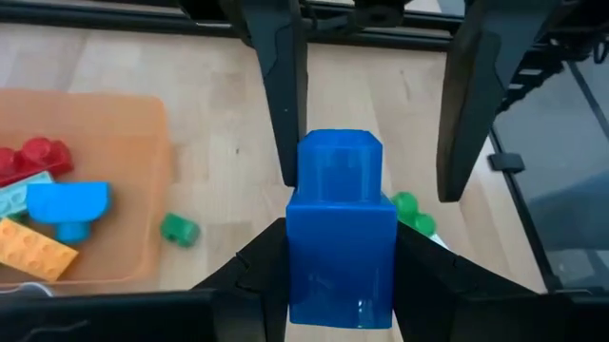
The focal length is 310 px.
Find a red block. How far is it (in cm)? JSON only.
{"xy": [43, 155], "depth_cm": 30.8}
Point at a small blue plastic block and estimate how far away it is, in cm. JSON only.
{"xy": [341, 217], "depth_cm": 8.8}
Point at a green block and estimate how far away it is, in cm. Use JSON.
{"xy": [181, 232], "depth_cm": 30.6}
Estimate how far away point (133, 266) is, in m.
0.313
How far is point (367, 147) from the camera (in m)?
0.089
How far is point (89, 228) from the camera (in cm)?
30.5
